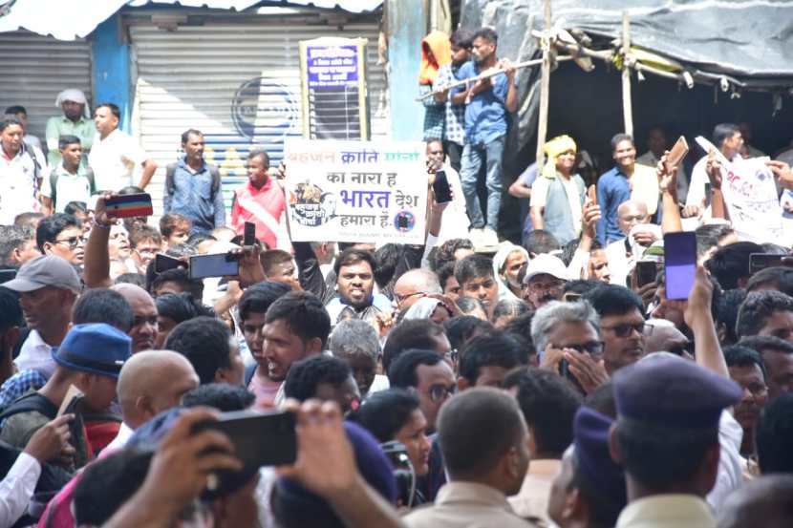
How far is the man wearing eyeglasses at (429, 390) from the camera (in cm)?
627.7
